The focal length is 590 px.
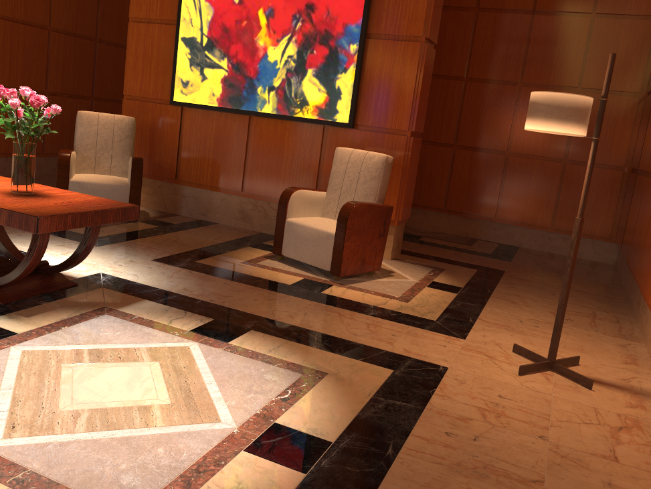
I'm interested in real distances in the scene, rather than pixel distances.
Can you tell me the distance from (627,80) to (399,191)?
10.2 ft

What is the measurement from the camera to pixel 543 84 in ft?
22.0

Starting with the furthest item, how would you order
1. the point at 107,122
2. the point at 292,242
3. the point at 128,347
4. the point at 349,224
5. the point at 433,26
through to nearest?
the point at 107,122
the point at 433,26
the point at 292,242
the point at 349,224
the point at 128,347

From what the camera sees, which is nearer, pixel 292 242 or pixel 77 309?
pixel 77 309

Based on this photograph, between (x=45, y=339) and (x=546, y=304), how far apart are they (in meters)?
3.51

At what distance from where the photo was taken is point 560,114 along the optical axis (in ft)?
9.45

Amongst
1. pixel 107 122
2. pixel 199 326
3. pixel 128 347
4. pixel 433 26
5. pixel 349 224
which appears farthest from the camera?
pixel 107 122

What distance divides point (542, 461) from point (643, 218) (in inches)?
125

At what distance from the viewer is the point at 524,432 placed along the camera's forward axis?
2.49 m

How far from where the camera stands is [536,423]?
8.49ft

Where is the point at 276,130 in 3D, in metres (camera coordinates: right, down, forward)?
(-0.47, -1.09, 5.64)

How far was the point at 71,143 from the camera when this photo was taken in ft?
26.4

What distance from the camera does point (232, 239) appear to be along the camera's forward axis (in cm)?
540

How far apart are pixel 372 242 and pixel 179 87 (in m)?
2.74

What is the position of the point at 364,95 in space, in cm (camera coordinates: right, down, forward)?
(35, -133, 526)

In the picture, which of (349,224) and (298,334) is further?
(349,224)

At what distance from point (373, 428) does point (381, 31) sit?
3.80 metres

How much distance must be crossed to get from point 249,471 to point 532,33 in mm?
6210

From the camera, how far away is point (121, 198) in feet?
17.9

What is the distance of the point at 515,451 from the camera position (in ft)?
7.62

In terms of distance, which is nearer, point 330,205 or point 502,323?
point 502,323

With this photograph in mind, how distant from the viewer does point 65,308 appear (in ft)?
10.4

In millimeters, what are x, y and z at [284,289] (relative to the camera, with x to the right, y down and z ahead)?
(-282, 306, 4045)
